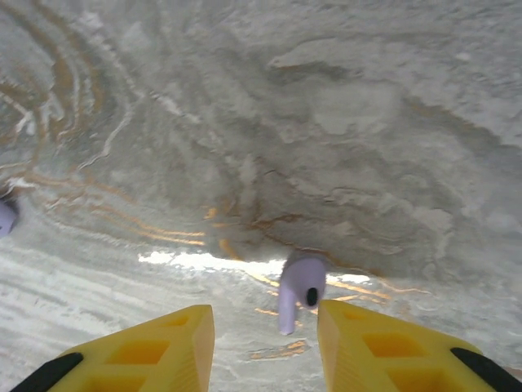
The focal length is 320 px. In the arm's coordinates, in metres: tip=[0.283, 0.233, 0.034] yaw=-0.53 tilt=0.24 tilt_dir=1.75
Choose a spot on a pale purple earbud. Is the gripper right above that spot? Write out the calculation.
Pale purple earbud: pixel (303, 277)
Going straight down, the gripper lands at: (274, 281)
Offset right in the picture: about 0.010 m
Offset up in the picture: about 0.006 m
Picture right, in the arm's axes = (cos(yaw), sin(yaw)) = (cos(-0.53), sin(-0.53)) = (0.863, -0.506)
Picture up, in the arm's axes = (-sin(yaw), cos(yaw)) = (0.506, 0.863)
Move = offset right * picture right + offset up * picture up = 0.010 * (0.863, -0.506) + 0.006 * (0.506, 0.863) = (0.012, 0.000) m
Goal = tip + move = (0.283, 0.233) + (0.012, 0.000) = (0.295, 0.233) m
Length of the move = sqrt(0.012^2 + 0.000^2) = 0.012 m
Lined up (within 0.02 m)? 0.012 < 0.02, so yes
